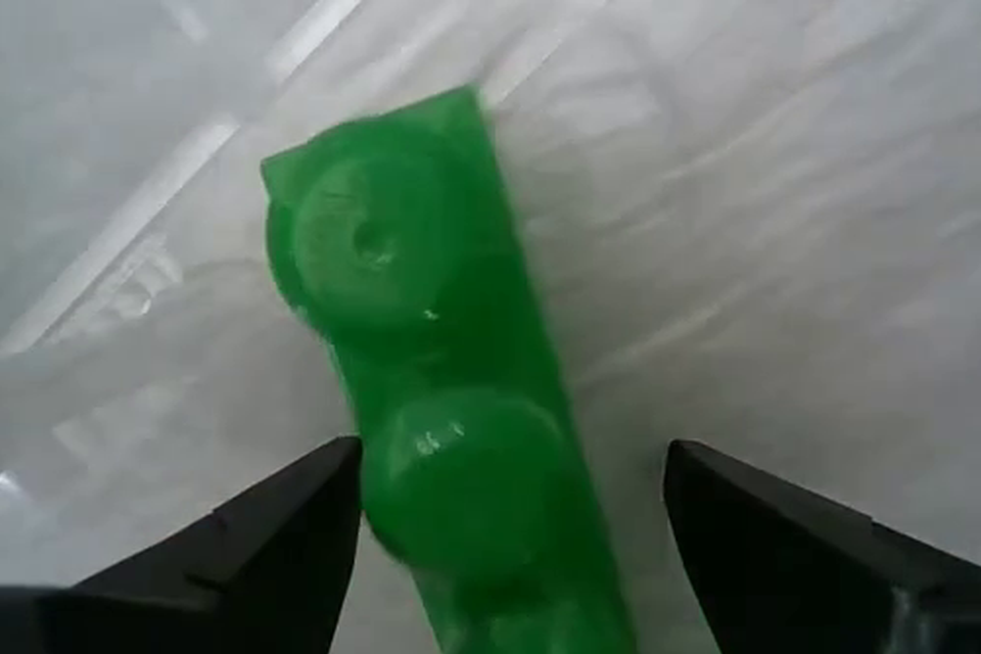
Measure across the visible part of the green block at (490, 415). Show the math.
Actual size ≈ 3.3 cm
Edge pixels: (364, 453), (565, 393)
Size in pixels = √((565 - 364)² + (453 - 393)²) = 210 px
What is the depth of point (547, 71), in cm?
10.0
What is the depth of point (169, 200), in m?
0.107
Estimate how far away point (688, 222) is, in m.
0.105
